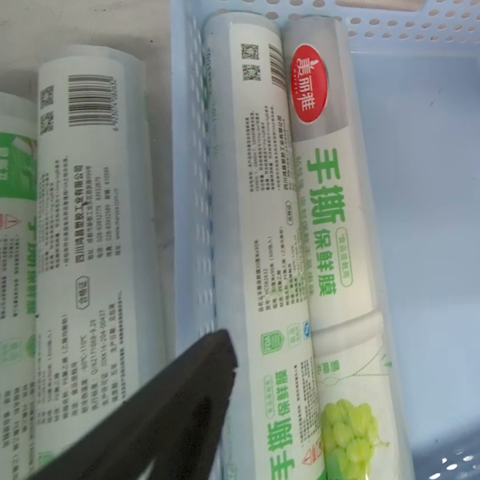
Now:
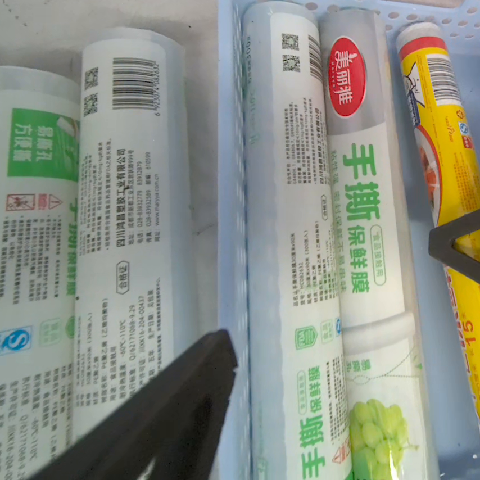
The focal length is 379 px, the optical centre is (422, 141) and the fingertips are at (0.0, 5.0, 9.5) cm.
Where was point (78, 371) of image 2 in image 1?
[40, 389]
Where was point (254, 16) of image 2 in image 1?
[214, 27]
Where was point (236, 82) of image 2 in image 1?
[193, 94]
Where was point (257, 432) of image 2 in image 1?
[226, 438]
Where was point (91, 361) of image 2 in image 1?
[52, 378]
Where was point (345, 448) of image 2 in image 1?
[317, 450]
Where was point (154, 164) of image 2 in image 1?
[114, 179]
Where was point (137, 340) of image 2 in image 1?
[99, 354]
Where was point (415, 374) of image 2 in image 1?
[384, 372]
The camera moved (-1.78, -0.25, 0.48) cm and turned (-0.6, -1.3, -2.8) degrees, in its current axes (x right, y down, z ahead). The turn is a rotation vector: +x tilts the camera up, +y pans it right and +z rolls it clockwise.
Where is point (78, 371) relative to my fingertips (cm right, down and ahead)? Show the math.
Same point in image 1: (40, 389)
Lens distortion: small
Without the rotation = (40, 389) rotated by (0.6, 1.3, 2.8) degrees = (48, 360)
Shift in x = 48 - 78 = -30 px
Pixels from centre = 48 - 422 = -374 px
Depth = (focal length × move right - pixels from centre × move ahead) / shift = (379 × (-1.78) - (-374) × 0.48) / (-30) = (-674.62 - (-179.52)) / (-30) = -495.1 / (-30) = 16.5 cm
Right of the camera ≈ -15.1 cm
Down from the camera ≈ 9.5 cm
From the fingertips = (right, down, depth) - fingertips = (-15.1, 9.5, 16.5) - (0.0, 5.0, 9.5) = (-15.1, 4.5, 7.0) cm
Between the fingers? no
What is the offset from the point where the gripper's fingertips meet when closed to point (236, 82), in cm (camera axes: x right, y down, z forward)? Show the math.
Same point in image 1: (193, 94)
Lens distortion: small
Without the rotation = (193, 94) rotated by (0.6, 1.3, 2.8) degrees = (207, 80)
Shift in x = 207 - 236 = -29 px
Pixels from centre = 207 - 422 = -215 px
Depth = (focal length × move right - pixels from centre × move ahead) / shift = (379 × (-1.78) - (-215) × 0.48) / (-29) = (-674.62 - (-103.2)) / (-29) = -571.42 / (-29) = 19.7 cm
Right of the camera ≈ -9.7 cm
Down from the camera ≈ -2.8 cm
From the fingertips = (right, down, depth) - fingertips = (-9.7, -2.8, 19.7) - (0.0, 5.0, 9.5) = (-9.7, -7.8, 10.2) cm
Between the fingers? no
